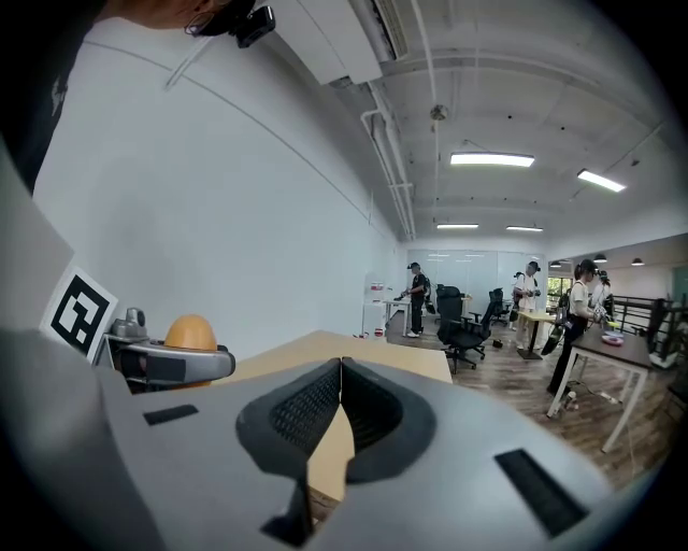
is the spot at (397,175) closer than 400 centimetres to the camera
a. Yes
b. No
a.

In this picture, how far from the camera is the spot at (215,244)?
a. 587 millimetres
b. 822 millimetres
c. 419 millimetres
a.

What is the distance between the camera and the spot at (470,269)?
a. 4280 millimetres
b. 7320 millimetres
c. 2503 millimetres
a.

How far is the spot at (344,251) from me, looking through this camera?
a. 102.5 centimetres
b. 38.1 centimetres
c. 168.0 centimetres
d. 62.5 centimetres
c.

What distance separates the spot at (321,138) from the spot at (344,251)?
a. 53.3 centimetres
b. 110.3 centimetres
b.

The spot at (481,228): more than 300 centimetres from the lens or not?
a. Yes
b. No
a.

